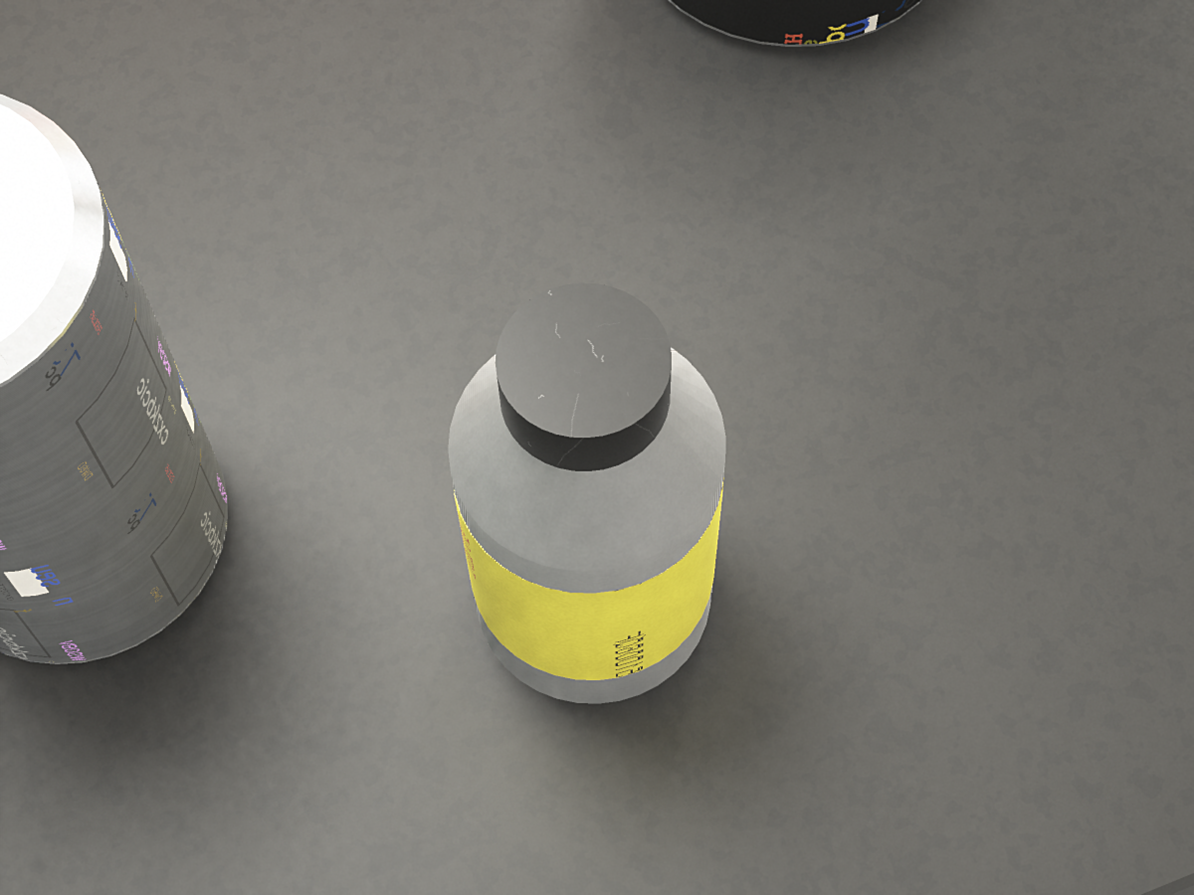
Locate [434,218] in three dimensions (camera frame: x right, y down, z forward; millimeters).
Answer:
(-39, -55, 467)

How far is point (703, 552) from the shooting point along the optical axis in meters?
0.37

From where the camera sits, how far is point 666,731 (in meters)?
0.41

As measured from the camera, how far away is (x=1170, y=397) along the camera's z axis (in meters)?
0.44

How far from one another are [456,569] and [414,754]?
0.04m

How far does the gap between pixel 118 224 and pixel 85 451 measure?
0.444ft

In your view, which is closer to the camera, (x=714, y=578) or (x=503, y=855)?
(x=503, y=855)

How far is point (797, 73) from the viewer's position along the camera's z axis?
19.08 inches

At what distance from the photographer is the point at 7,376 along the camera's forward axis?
314 millimetres

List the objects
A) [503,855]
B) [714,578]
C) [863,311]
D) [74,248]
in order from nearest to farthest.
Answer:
[74,248] < [503,855] < [714,578] < [863,311]

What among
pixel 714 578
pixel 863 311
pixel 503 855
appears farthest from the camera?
pixel 863 311

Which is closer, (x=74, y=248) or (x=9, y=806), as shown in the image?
(x=74, y=248)

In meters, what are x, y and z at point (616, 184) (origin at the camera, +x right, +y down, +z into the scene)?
(0.005, -0.064, 0.471)

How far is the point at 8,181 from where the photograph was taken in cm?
32.7

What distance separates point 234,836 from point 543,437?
12.9cm

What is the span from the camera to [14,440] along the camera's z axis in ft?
1.08

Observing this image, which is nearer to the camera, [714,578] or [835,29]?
[714,578]

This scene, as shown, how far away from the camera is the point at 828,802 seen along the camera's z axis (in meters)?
0.40

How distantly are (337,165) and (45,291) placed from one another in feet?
0.54

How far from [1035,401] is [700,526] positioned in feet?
0.40

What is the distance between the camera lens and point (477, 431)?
13.75 inches

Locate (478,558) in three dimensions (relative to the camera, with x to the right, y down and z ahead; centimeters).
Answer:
(-2.3, 2.1, 37.0)
